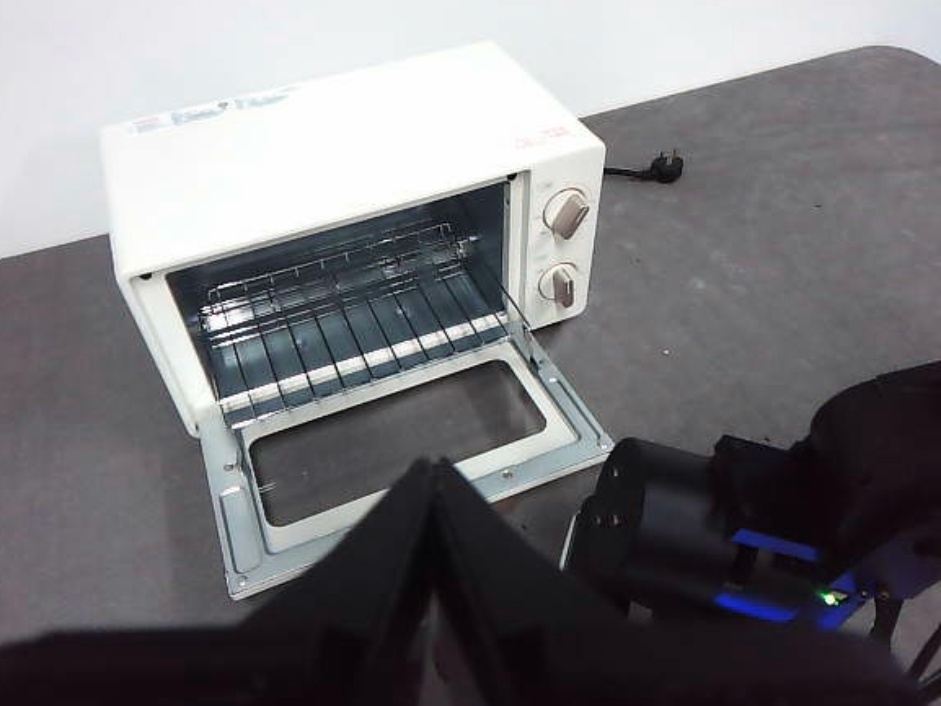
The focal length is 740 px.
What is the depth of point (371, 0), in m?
0.79
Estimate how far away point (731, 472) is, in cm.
31.4
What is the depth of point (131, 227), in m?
0.51
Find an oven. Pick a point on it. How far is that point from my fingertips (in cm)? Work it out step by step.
Where the fingertips would meet: at (431, 483), depth: about 13.3 cm
Oven: at (340, 137), depth: about 57.6 cm
Ahead = object depth - fingertip depth = 57.6 - 13.3 = 44.3 cm
Right of the fingertips: about -7.1 cm
Down from the fingertips: about -17.9 cm
Distance = sqrt(ahead^2 + right^2 + down^2) = sqrt(44.3^2 + (-7.1)^2 + (-17.9)^2) = 48.3 cm
